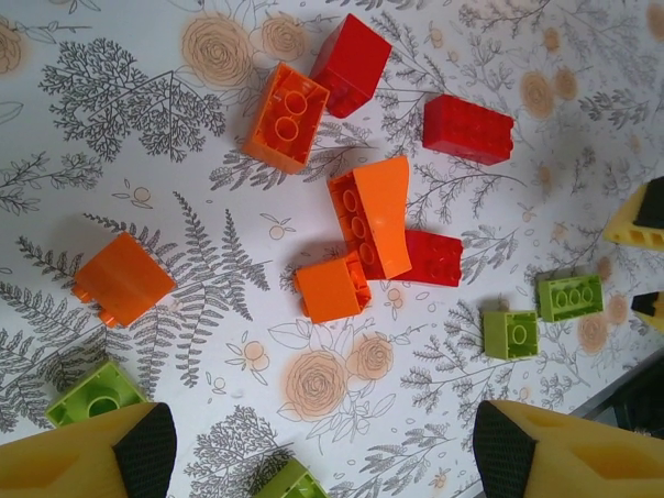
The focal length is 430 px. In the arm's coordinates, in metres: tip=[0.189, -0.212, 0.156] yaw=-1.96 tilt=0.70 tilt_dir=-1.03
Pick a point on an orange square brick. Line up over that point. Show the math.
Orange square brick: pixel (122, 277)
Where the gripper would land: (198, 355)
Offset right in the image ~ -0.038 m
Offset up in the image ~ 0.038 m
Image right, in the arm's axes = (cos(yaw), sin(yaw)) = (cos(-1.96), sin(-1.96)) = (-0.379, -0.925)
Image up, in the arm's axes = (-sin(yaw), cos(yaw)) = (0.925, -0.379)
Move = offset right * image right + offset up * image up = -0.038 * (-0.379, -0.925) + 0.038 * (0.925, -0.379) = (0.050, 0.021) m
Goal = tip + move = (0.189, -0.212) + (0.050, 0.021) = (0.239, -0.191) m
Length of the move = sqrt(0.050**2 + 0.021**2) = 0.054 m
Lined up before the move (within 0.02 m)? 0.054 >= 0.02, so no
